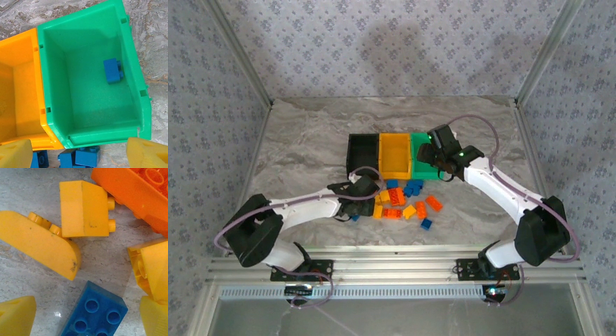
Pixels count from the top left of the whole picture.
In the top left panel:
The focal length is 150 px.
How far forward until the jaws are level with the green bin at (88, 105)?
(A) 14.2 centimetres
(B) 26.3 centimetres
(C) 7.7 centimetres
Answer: (A)
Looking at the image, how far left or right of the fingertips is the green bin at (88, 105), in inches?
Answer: right by 0.7 inches
